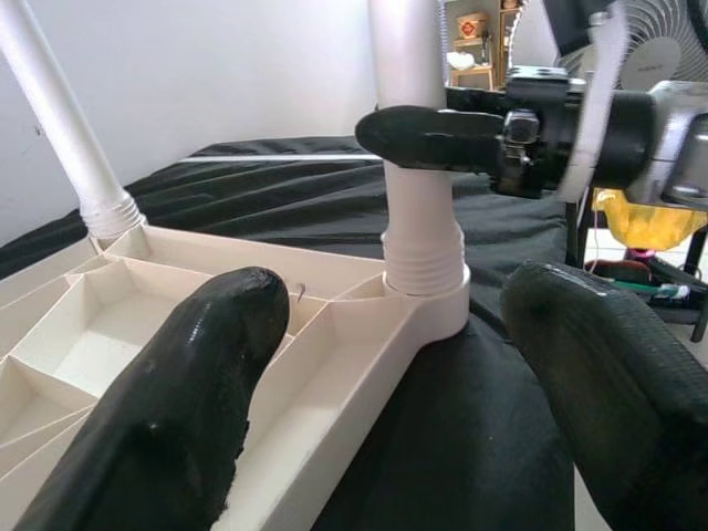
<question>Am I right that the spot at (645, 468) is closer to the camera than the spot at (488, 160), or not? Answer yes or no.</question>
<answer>Yes</answer>
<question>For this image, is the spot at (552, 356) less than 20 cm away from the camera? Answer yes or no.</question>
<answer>Yes</answer>
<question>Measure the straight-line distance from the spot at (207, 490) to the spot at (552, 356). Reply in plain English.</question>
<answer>Best guess: 6.1 cm.</answer>
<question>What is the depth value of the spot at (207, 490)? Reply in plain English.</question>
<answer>Around 6.5 cm.</answer>
